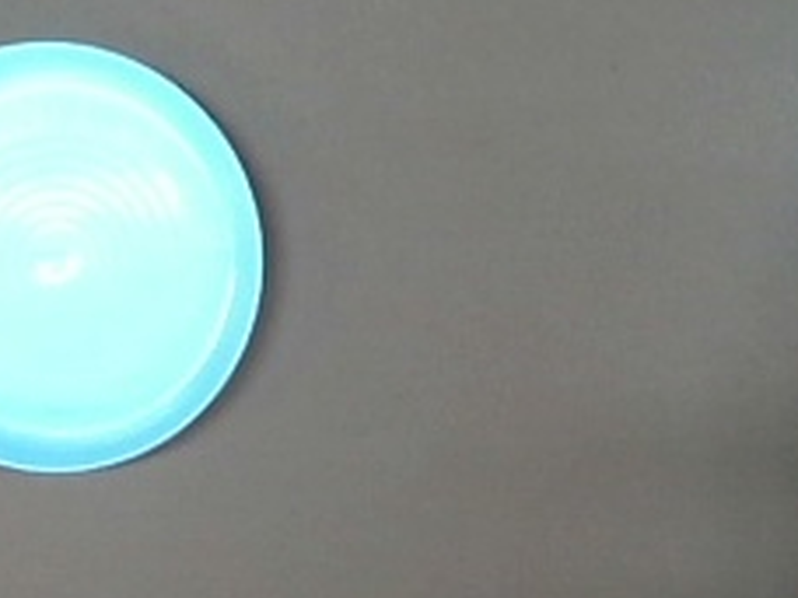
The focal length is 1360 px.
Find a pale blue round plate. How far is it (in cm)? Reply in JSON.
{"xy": [54, 215], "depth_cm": 59.7}
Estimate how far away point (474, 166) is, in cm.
59.7
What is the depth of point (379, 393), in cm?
61.4
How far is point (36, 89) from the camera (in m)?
0.588
